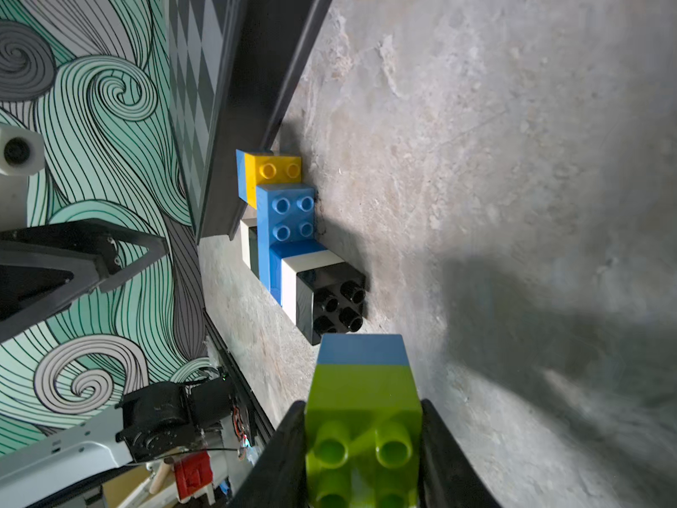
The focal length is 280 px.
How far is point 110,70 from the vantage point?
600mm

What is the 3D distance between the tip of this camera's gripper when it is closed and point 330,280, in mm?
62

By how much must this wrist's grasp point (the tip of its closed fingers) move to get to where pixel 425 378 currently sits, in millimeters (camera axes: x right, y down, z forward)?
(33, 3, 32)

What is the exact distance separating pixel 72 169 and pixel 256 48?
2.103 ft

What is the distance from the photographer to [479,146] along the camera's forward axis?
8.9cm

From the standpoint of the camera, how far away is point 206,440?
47.2cm

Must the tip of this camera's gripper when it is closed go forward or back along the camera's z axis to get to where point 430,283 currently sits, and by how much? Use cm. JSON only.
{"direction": "forward", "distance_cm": 2.0}

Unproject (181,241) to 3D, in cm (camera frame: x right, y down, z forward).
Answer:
(-36.6, -2.9, 69.4)

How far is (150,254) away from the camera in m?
0.287

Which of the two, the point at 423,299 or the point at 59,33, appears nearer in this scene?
the point at 423,299

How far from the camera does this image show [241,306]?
378 mm

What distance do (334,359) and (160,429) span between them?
44.8cm

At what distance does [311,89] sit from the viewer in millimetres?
158

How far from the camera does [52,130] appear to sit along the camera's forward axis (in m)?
0.567

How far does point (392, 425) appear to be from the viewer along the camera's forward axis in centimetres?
7.7

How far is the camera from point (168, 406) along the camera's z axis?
43.4 cm

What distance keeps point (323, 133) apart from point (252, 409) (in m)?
0.387

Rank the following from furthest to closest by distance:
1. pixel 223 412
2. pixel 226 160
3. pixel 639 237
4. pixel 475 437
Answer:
1. pixel 223 412
2. pixel 226 160
3. pixel 475 437
4. pixel 639 237

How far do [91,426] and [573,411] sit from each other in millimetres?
535

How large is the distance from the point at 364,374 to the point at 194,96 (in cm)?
25.6

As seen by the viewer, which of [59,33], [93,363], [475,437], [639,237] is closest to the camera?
[639,237]

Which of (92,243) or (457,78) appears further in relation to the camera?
(92,243)

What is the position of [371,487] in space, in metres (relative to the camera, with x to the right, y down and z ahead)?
(0.009, 0.060, 0.079)

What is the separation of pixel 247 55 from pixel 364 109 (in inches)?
3.19

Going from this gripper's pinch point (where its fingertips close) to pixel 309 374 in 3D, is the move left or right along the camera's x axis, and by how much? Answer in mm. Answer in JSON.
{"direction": "left", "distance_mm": 29}

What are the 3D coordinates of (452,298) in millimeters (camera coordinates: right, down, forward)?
(44, 16, 108)
